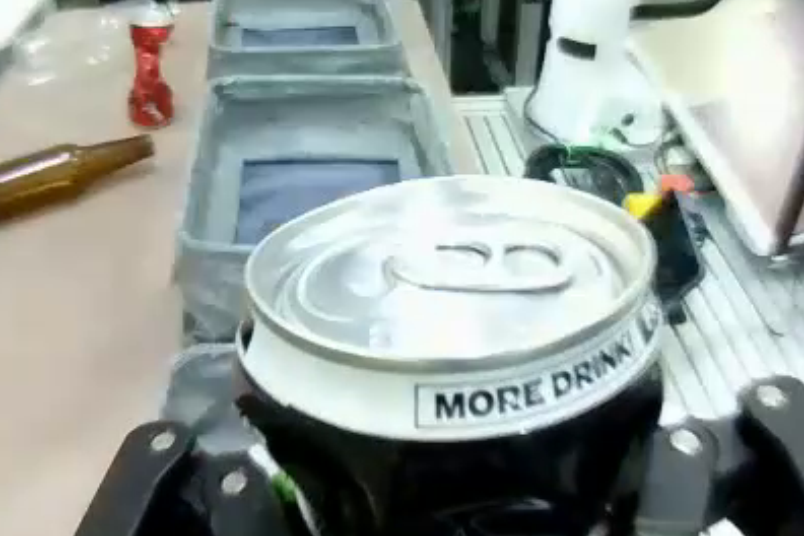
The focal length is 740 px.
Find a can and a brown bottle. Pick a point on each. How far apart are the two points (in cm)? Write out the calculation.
Can: at (451, 336), depth ≈ 9.4 cm
Brown bottle: at (9, 189), depth ≈ 65.9 cm
Gap across the image ≈ 33.0 cm
Depth gap = 65.9 - 9.4 = 56.5 cm
Distance = √(gap across the image² + depth gap²) = √(33.0² + 56.5²) = 65.4 cm
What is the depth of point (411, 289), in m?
0.105
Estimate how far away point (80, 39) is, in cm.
99.9
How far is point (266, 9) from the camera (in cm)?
103.4
